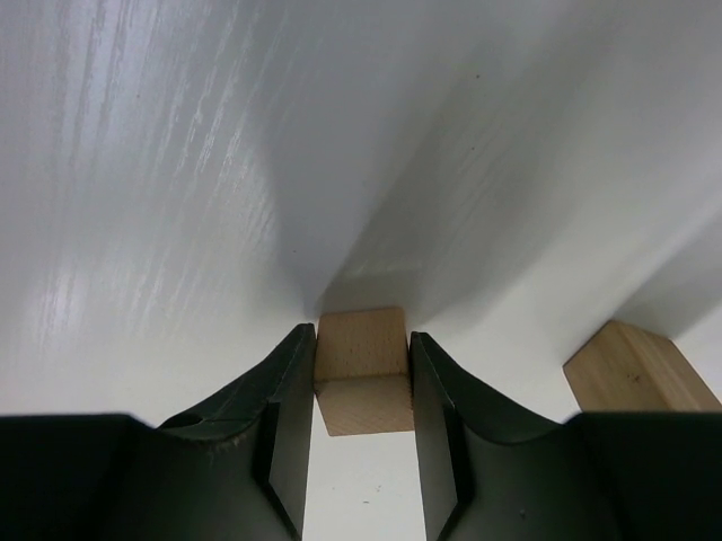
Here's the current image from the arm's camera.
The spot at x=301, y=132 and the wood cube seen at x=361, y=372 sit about 70 mm from each other.
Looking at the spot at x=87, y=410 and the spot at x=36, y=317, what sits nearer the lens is the spot at x=36, y=317.
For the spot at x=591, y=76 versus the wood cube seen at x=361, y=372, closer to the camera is the spot at x=591, y=76.
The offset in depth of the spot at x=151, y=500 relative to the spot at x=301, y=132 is -72 mm.
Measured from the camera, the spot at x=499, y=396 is 88 mm away.
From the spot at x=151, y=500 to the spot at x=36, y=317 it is 145 mm.
